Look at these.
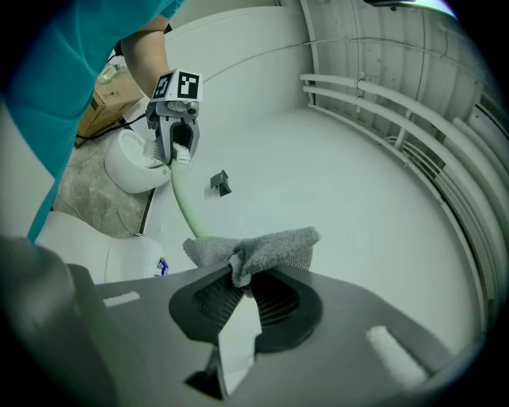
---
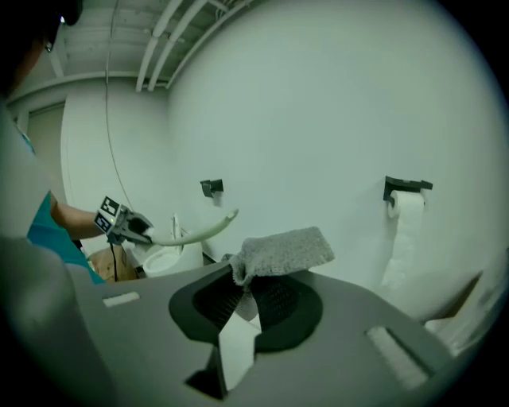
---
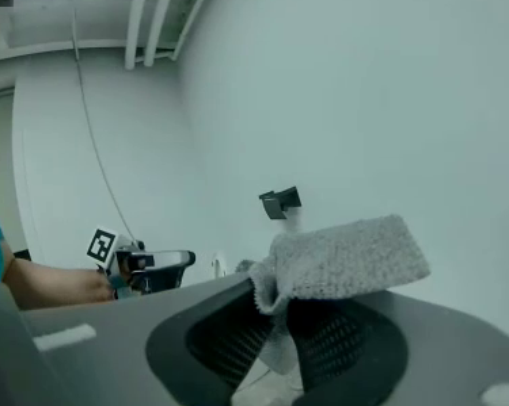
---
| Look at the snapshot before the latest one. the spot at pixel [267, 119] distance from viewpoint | 55.7 cm |
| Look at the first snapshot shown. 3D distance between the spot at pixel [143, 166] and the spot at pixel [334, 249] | 150.5 cm |
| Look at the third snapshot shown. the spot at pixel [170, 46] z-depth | 159.0 cm |
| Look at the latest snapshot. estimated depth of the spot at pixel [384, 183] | 58.0 cm |
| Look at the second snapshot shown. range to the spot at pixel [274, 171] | 61.6 cm |
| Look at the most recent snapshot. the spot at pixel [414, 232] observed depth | 54.0 cm |
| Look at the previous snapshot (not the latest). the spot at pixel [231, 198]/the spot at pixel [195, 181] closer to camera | the spot at pixel [231, 198] |
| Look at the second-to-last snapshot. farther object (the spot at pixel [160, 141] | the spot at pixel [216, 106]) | the spot at pixel [160, 141] |
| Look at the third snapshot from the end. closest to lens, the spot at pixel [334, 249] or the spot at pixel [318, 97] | the spot at pixel [334, 249] |
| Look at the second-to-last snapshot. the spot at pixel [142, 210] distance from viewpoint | 126.8 cm |
